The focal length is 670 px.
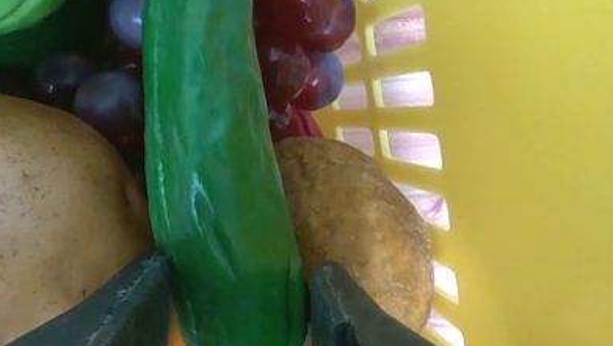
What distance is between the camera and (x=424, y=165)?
16.6 centimetres

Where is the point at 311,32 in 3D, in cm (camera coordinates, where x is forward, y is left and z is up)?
(18.2, -0.1, 3.8)

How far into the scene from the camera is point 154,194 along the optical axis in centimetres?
13.8

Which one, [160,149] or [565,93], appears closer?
[565,93]

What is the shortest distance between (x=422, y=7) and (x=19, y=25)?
88 millimetres

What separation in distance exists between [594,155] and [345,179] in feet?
0.23

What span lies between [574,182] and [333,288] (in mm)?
43

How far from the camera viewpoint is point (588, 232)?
10.7 centimetres

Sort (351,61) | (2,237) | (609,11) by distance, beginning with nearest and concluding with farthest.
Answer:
(609,11) < (2,237) < (351,61)

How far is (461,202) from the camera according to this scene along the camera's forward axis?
150 millimetres

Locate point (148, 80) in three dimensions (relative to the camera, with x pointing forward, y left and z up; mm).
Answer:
(138, 33, 19)

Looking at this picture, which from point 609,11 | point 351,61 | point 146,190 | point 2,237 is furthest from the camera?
point 351,61

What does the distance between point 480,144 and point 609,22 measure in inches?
1.81

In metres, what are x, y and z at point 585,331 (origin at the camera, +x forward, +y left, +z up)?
(0.113, -0.046, -0.026)

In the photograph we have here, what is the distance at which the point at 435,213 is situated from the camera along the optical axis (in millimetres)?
165

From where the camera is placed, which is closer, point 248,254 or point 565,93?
point 565,93

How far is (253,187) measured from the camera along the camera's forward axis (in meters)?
0.14

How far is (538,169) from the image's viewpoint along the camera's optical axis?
0.12 metres

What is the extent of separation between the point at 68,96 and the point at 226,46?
2.33 inches

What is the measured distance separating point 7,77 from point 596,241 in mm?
142

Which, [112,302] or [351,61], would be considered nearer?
[112,302]

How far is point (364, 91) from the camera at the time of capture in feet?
0.65

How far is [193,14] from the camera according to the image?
0.13m
